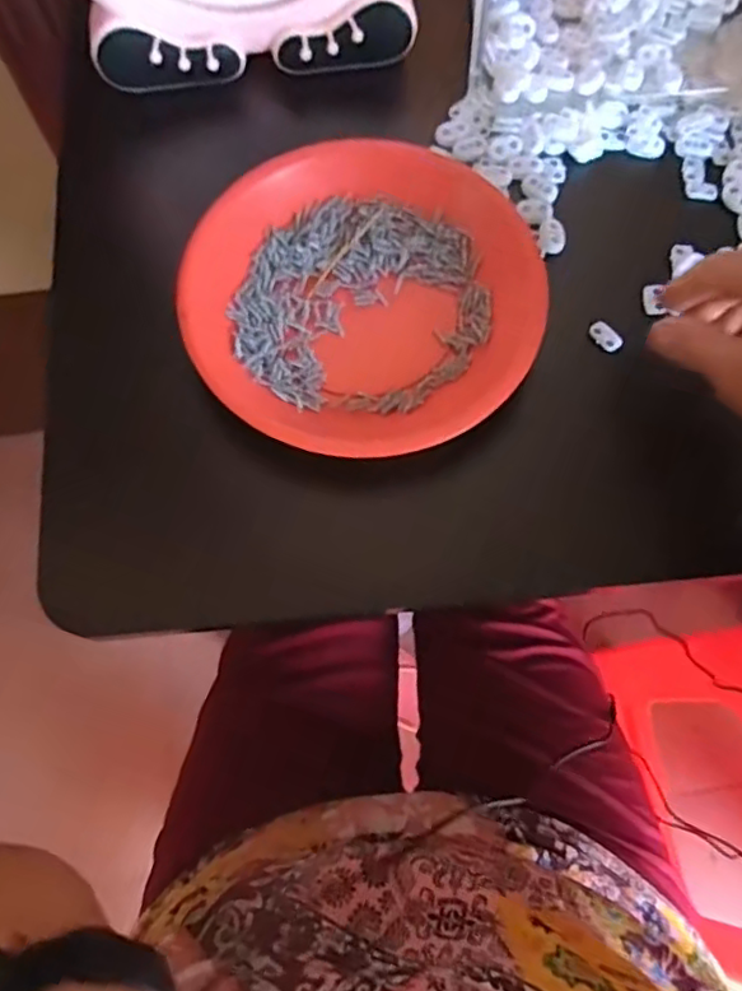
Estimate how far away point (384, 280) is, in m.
0.39
